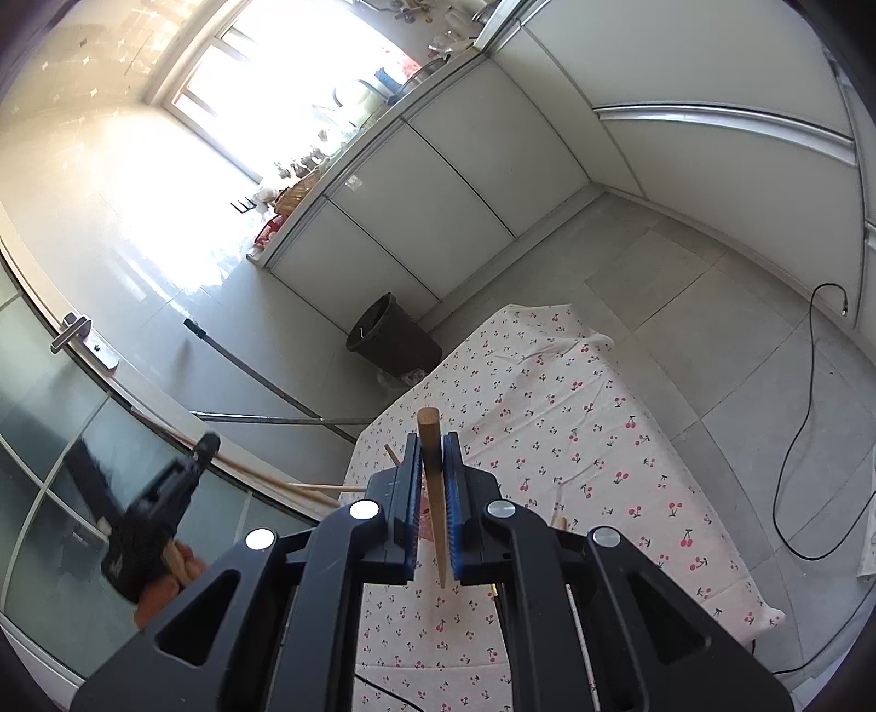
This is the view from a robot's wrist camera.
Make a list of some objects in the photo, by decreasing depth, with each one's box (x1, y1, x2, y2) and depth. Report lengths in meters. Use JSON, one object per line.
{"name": "wicker basket", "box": [274, 170, 320, 216], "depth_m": 1.194}
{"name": "black trash bin", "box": [346, 293, 442, 377], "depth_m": 1.155}

